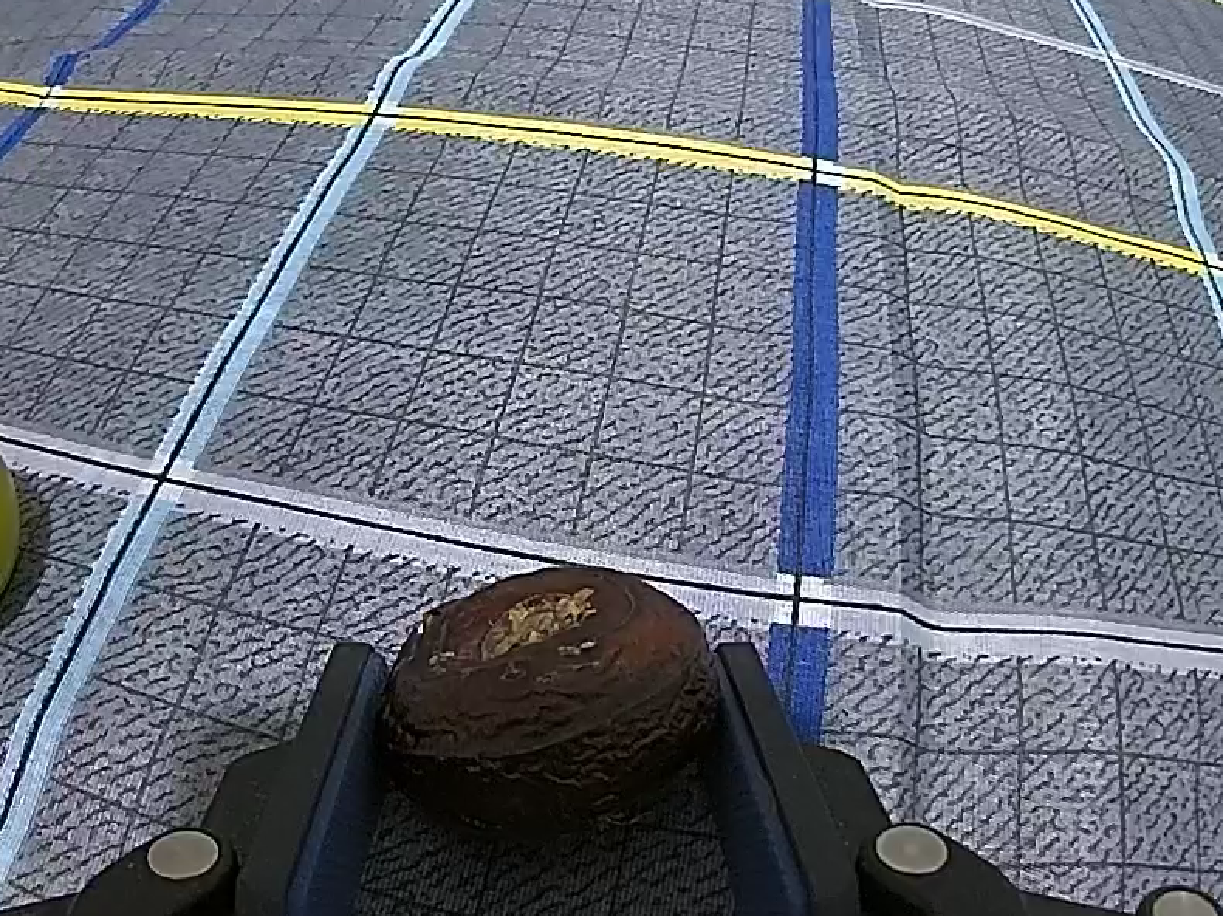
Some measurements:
> What's the distance from my viewpoint to the dark wrinkled avocado-like fruit at column 548, row 695, in cm? Just the number.
10.1
> Confirm or deny: the dark wrinkled avocado-like fruit at column 548, row 695 is wider than 2 cm. (yes/no)
yes
